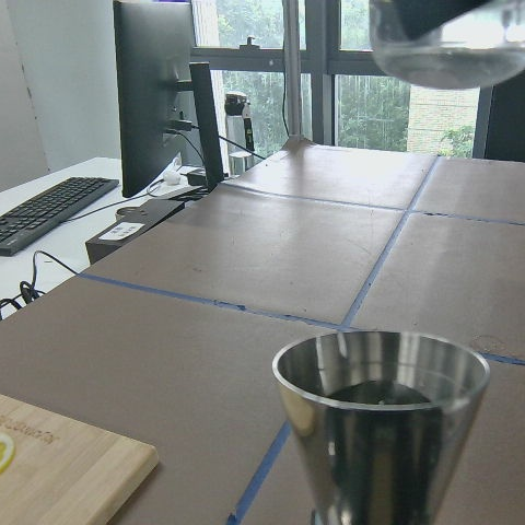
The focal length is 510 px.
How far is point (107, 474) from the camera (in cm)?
39.9
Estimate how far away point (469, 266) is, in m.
0.75
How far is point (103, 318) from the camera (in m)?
0.63
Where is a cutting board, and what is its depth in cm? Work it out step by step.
Pixel: (73, 470)
Edges: (14, 457), (156, 457)
Apparent size = 156 − 14 = 142 px
Real size ≈ 11.4 cm
Distance from the camera = focal length × real size / apparent size = 510 × 11.4 / 142 = 40.9 cm
